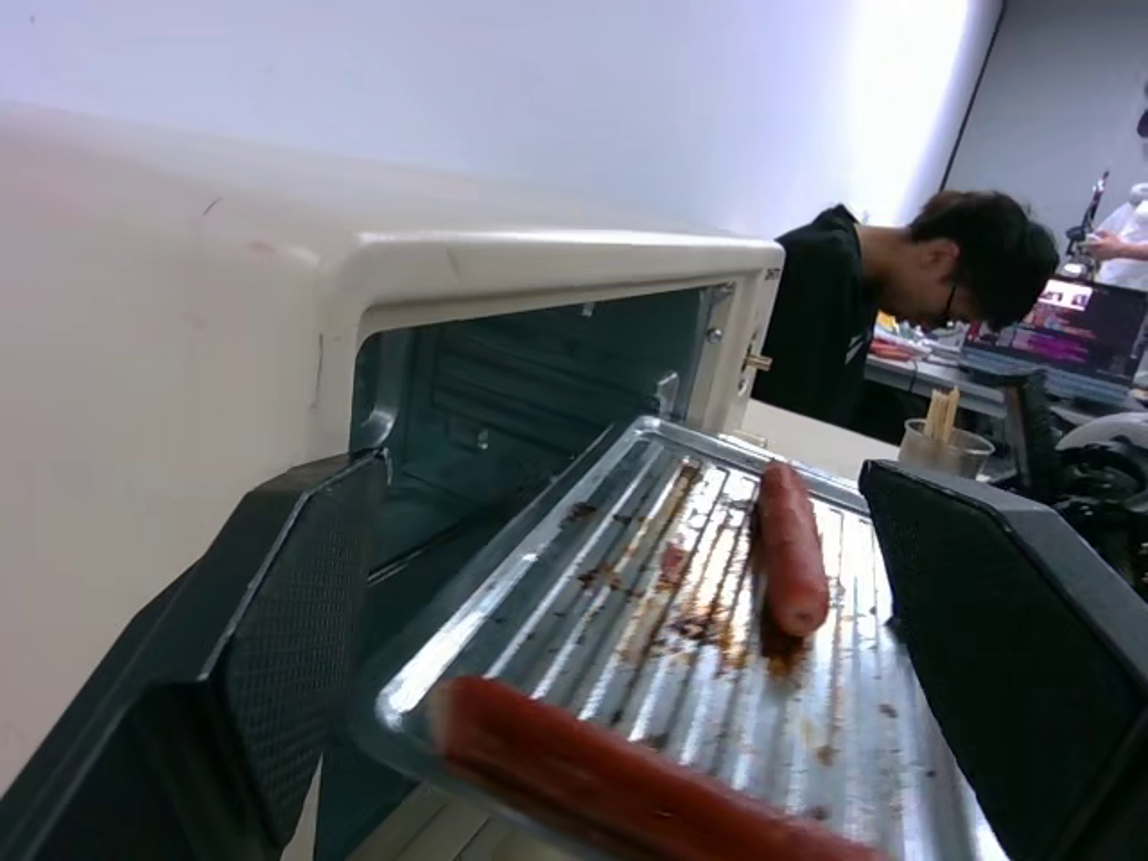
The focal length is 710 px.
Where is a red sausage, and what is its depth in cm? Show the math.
Position in the image: (786, 524)
Edges: (764, 551), (820, 545)
Span in pixels = √((820 − 764)² + (551 − 545)²) = 56 px
True span ≈ 2.2 cm
Depth = focal length × true span / span in pixels = 710 × 2.2 / 56 = 27.9 cm
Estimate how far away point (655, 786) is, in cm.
15.2
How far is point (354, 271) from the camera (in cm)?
11.3
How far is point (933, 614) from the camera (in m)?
0.08
